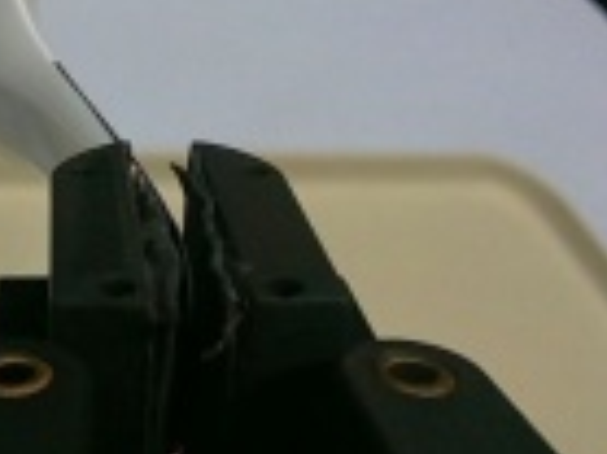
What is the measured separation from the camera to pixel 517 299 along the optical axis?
401 mm

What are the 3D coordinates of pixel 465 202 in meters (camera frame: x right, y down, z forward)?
(0.065, -0.011, 0.431)

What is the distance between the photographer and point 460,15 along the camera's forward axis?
0.568 meters

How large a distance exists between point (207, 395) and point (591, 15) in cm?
61.2

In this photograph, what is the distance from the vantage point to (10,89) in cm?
14.6

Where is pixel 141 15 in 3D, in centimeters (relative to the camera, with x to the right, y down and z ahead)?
(-7.3, -9.6, 42.4)

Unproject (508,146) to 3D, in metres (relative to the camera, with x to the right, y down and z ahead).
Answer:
(0.093, -0.039, 0.485)

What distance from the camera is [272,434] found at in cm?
8.4

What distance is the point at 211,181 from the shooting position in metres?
0.110

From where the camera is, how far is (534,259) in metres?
0.425

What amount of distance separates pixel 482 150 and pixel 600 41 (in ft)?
0.636

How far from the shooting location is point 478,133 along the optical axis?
482 millimetres

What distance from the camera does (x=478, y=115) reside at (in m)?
0.493

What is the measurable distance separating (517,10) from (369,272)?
294mm

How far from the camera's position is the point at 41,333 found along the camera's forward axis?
0.085 meters

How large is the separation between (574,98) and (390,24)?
0.353 ft

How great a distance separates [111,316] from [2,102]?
0.277ft

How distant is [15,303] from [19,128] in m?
0.071
